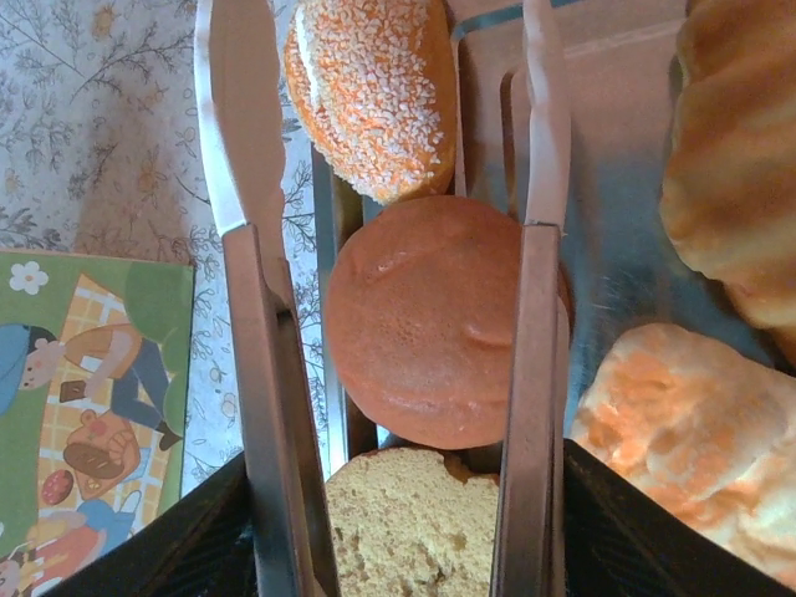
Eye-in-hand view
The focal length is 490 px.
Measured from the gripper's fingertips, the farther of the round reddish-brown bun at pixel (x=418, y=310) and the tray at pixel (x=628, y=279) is the tray.
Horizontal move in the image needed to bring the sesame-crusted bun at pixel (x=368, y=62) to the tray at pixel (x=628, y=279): right.
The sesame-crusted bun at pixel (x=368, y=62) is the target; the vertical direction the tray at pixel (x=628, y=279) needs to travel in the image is up.
